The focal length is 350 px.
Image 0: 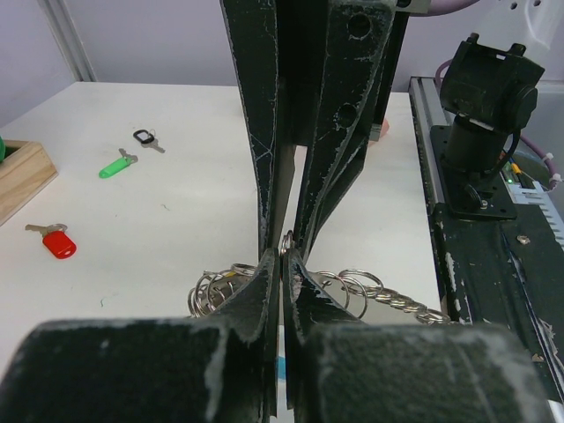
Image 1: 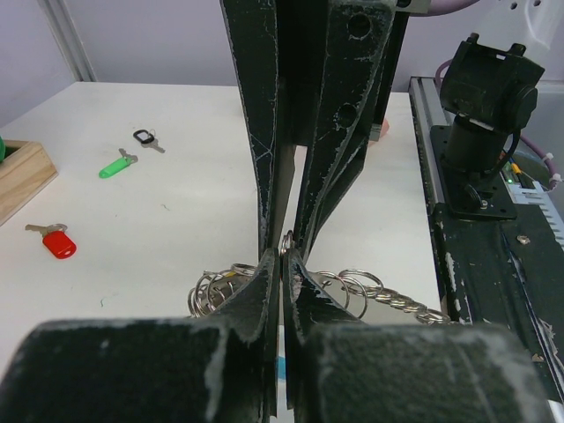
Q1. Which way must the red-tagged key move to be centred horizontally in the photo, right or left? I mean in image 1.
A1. Right

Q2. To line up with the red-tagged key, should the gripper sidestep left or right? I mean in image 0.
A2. Left

